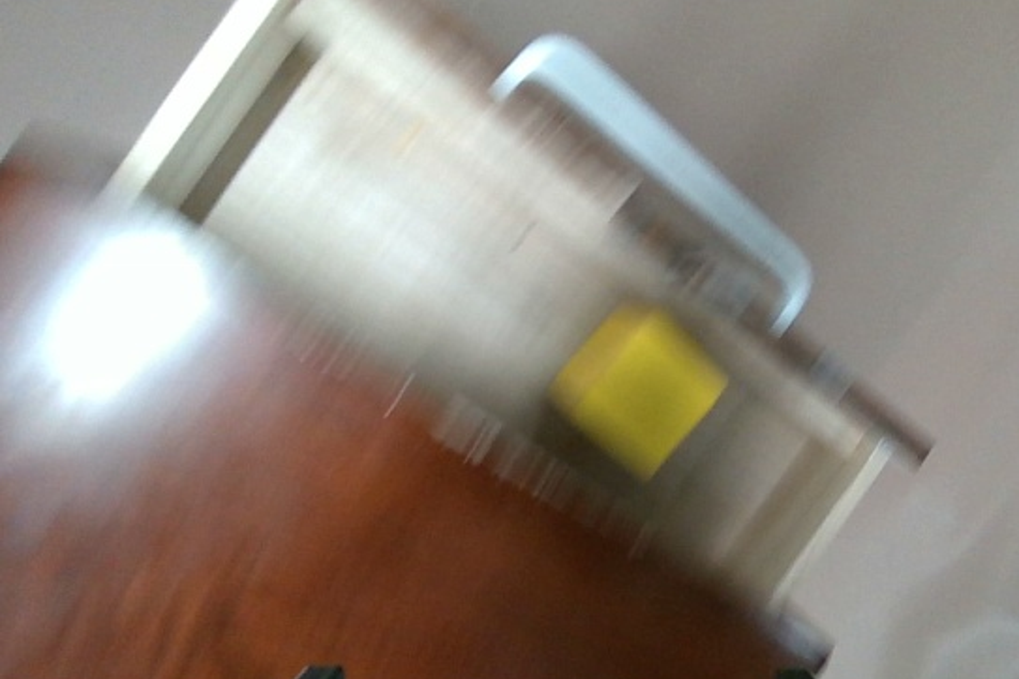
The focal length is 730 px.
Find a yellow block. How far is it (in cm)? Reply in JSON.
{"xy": [640, 385], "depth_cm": 32.6}
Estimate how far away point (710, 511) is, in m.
0.392
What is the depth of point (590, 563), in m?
0.278
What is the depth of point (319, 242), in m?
0.310
